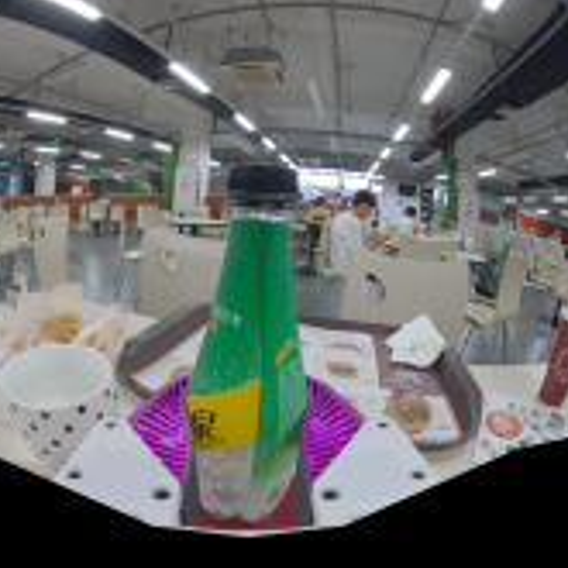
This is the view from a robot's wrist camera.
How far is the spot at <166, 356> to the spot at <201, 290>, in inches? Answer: Just about 14.0 in.
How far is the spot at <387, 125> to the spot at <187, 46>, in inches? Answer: Just about 186.3 in.
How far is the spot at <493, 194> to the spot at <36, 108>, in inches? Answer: Just about 402.3 in.
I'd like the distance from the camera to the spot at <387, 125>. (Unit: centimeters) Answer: Depth: 602.4 cm.
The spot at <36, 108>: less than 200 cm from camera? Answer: No
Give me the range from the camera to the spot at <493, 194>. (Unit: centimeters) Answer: 558.3 cm from the camera.
